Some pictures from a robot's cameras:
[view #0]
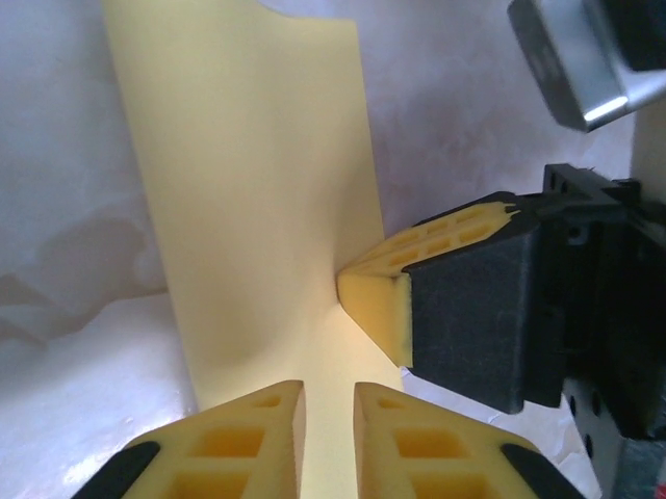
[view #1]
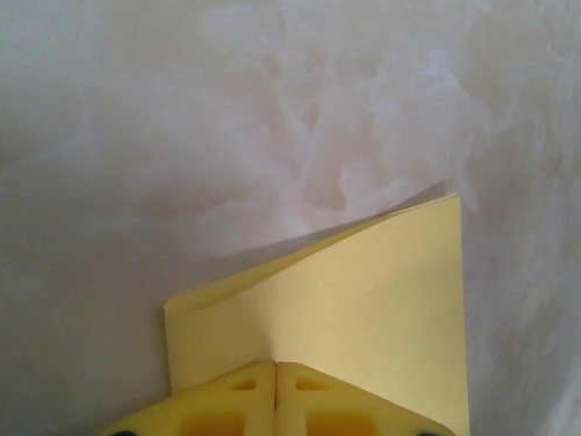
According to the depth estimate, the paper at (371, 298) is 12 centimeters from the camera.
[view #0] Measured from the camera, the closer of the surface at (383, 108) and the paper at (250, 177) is the paper at (250, 177).
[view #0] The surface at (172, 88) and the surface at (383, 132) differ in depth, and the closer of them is the surface at (172, 88).
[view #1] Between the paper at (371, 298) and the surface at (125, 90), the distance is 8 centimeters.
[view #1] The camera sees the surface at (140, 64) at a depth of 7 centimeters.
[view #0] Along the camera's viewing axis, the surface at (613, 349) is 11 centimeters out.
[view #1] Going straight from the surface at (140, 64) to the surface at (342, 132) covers 5 centimeters.
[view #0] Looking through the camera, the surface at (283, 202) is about 14 centimeters away.
